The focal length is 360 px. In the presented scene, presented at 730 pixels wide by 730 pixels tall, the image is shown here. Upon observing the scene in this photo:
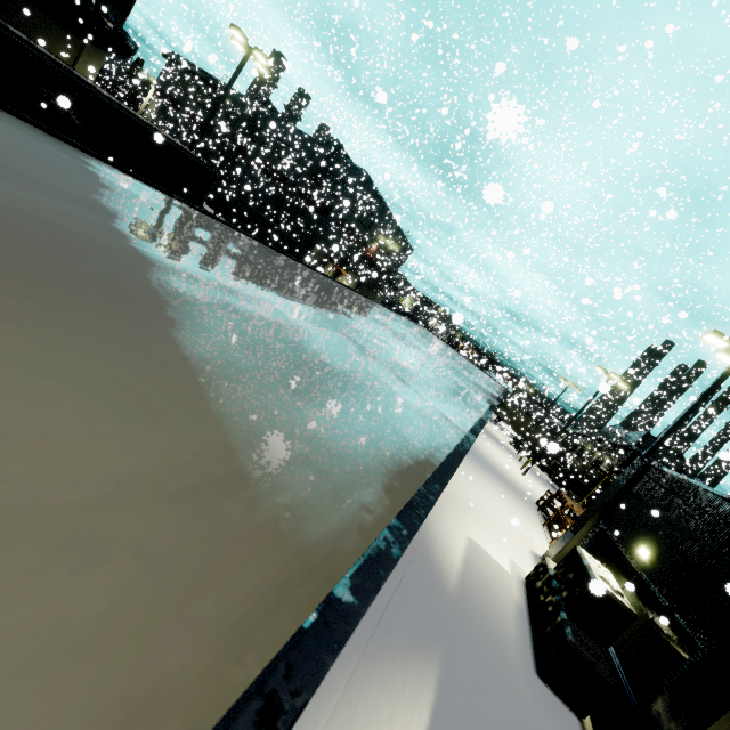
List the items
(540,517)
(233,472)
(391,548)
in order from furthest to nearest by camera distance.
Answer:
(540,517) > (391,548) > (233,472)

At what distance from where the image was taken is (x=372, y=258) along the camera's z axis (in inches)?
2047

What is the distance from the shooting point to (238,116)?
1987 inches

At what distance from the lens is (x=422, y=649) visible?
220 inches

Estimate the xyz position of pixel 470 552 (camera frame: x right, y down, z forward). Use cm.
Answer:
(282, 502, 977)

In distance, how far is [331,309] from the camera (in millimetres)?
2834

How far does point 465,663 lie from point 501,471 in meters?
18.8

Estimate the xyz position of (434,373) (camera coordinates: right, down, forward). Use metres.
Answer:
(0.64, 0.08, 3.38)

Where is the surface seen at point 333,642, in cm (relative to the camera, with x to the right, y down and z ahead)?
(-4, 36, 47)

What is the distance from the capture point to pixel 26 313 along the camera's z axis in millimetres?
671

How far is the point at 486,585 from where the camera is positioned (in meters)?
8.76

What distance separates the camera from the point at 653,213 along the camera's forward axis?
18.1 ft

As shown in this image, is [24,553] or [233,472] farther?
[233,472]

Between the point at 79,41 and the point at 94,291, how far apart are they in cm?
2772

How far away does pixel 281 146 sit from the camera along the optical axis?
156 ft

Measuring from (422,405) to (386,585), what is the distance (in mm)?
5531

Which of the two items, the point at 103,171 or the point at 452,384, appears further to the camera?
the point at 452,384

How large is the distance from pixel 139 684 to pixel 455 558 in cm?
996

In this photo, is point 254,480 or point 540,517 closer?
point 254,480

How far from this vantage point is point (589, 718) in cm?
691

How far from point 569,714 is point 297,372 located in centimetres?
917

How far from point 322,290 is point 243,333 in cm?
228

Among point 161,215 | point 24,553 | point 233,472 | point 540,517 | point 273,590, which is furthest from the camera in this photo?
point 540,517
